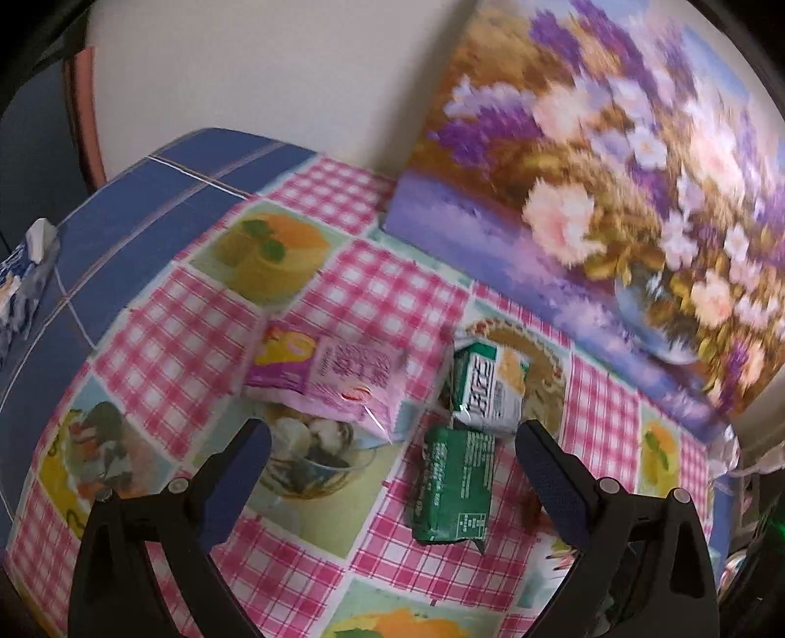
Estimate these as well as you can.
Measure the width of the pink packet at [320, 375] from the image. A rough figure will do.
49mm or so.
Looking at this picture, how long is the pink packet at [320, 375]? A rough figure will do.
It measures roughly 96mm.
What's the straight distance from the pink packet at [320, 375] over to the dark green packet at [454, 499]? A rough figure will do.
Around 108mm.
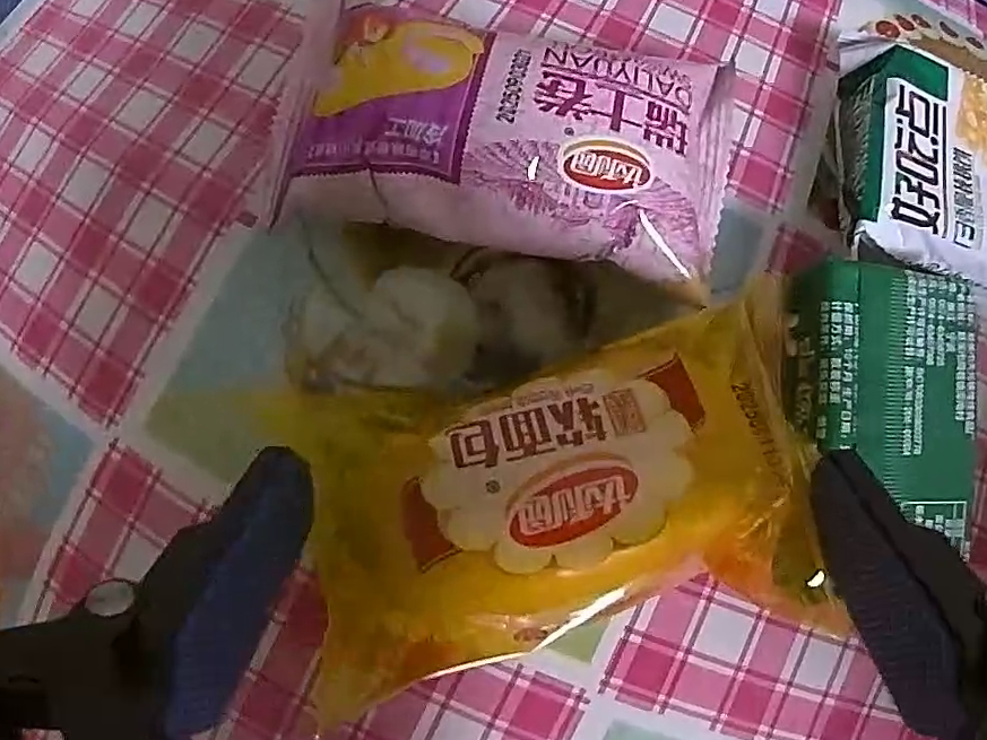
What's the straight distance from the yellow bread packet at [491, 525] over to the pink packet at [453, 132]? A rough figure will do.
Around 76mm.
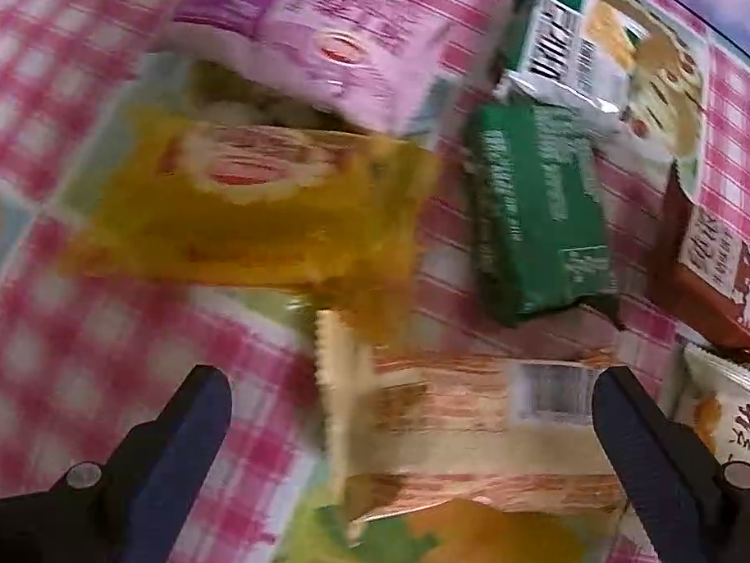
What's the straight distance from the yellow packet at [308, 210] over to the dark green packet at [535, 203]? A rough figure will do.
Around 77mm.
